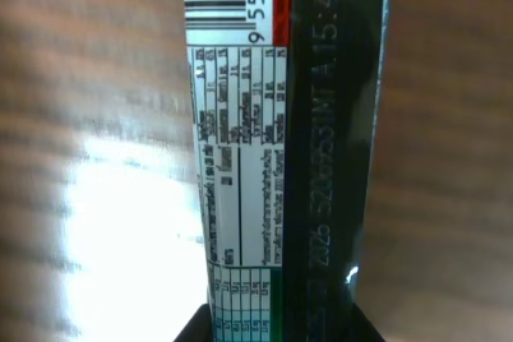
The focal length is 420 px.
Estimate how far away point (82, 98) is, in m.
0.081
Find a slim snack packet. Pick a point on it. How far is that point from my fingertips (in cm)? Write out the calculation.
Where the fingertips would meet: pixel (271, 335), depth ≈ 9.5 cm
Slim snack packet: pixel (285, 13), depth ≈ 5.9 cm
Ahead = object depth - fingertip depth = 5.9 - 9.5 = -3.6 cm
Right of the fingertips ≈ 0.2 cm
Down from the fingertips ≈ -5.9 cm
Straight-line distance = sqrt(ahead^2 + right^2 + down^2) = sqrt((-3.6)^2 + 0.2^2 + (-5.9)^2) = 6.9 cm
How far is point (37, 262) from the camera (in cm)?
9.4
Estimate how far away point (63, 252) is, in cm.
9.3
